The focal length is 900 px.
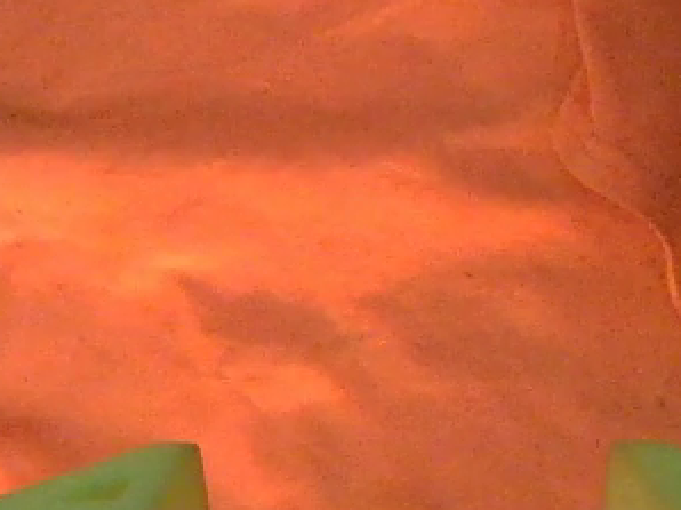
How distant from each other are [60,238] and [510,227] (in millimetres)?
158

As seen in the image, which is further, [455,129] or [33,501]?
[455,129]

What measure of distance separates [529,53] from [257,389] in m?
0.139

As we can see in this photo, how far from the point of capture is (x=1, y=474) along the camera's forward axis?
30.5 cm

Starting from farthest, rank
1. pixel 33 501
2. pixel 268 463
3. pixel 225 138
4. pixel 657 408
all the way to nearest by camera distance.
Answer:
1. pixel 225 138
2. pixel 268 463
3. pixel 657 408
4. pixel 33 501

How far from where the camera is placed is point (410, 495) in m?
0.272

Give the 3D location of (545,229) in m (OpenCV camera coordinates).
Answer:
(0.063, -0.008, 0.275)

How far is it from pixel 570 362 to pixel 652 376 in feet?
0.078

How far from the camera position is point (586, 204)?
272 mm

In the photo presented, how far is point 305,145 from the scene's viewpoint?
0.301 m

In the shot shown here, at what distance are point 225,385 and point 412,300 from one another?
66mm

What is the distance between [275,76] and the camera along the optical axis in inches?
12.17

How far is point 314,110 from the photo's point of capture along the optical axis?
0.302 metres

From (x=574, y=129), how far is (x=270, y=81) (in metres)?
0.106

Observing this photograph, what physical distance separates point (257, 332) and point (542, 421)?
93mm

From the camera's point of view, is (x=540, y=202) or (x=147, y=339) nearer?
(x=540, y=202)

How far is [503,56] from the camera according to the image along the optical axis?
28.8 cm

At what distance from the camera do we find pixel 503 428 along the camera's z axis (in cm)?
26.8

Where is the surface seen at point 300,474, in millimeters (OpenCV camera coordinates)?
(-12, 66, 282)

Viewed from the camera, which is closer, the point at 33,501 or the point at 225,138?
the point at 33,501

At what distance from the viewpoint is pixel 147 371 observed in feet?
0.992

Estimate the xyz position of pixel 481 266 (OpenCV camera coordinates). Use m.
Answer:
(0.044, 0.003, 0.279)

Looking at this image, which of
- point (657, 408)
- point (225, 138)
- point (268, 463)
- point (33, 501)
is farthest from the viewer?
point (225, 138)
